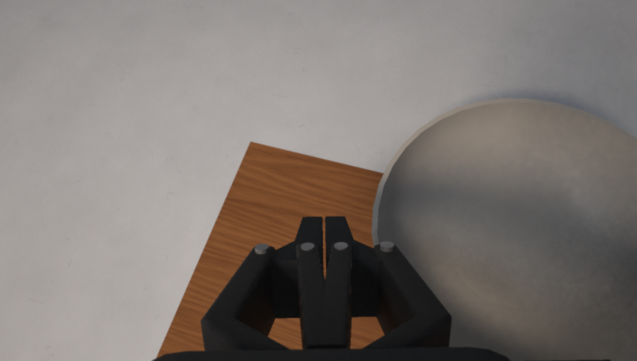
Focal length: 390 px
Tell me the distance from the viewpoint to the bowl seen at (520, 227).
9.7 inches
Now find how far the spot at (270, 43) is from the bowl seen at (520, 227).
9.6 inches
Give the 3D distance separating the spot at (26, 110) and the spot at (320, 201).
10.9 inches
